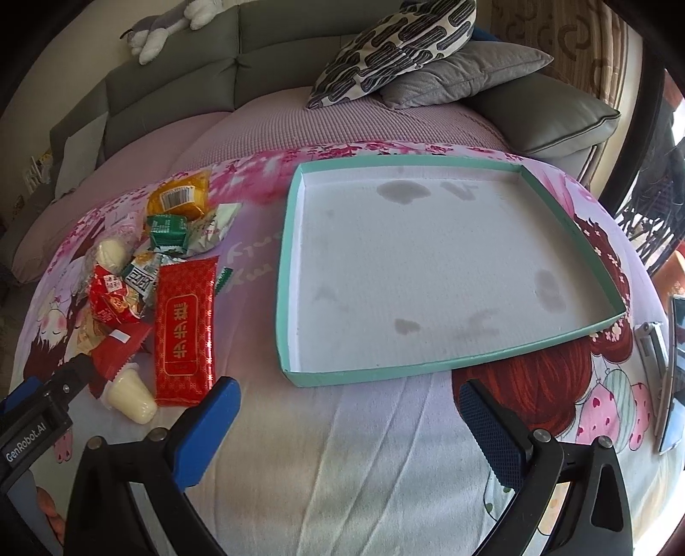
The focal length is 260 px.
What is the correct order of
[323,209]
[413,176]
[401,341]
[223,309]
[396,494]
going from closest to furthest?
[396,494]
[401,341]
[223,309]
[323,209]
[413,176]

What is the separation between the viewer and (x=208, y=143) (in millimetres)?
427

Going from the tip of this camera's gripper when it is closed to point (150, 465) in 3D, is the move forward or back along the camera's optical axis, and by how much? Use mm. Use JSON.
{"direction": "back", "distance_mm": 82}

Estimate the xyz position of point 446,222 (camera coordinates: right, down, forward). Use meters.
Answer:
(0.096, -0.077, 0.234)

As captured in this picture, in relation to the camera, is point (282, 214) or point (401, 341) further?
point (282, 214)

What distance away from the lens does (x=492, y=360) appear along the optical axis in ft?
0.491

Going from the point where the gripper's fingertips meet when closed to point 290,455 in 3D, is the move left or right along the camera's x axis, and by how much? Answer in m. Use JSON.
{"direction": "left", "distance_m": 0.036}

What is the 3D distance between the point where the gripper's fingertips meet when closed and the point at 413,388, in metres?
0.052

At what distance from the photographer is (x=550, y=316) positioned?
0.562 ft

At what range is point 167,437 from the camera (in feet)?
0.200

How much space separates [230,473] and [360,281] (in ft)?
0.550

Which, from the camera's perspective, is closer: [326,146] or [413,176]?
[413,176]

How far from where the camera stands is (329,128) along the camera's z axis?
1.258 feet

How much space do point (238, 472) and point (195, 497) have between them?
0.042m

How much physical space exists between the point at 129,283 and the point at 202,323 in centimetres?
12.3

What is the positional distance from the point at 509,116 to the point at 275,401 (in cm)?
60.3

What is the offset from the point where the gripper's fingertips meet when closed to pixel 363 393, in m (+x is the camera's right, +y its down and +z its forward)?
(0.009, 0.020, 0.029)

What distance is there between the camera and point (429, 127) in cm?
37.7

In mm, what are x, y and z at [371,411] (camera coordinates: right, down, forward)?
(15, 67, 151)

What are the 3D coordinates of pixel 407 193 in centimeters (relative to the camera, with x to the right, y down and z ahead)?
(6.5, -11.7, 26.2)

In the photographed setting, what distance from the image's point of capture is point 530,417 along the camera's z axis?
134 millimetres

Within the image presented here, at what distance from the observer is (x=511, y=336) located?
0.167 m

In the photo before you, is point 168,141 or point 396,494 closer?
point 396,494

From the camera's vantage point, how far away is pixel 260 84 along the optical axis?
2.126ft

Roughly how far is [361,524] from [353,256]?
0.195 metres

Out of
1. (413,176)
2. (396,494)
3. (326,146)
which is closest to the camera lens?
(396,494)

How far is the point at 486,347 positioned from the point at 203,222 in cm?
28.1
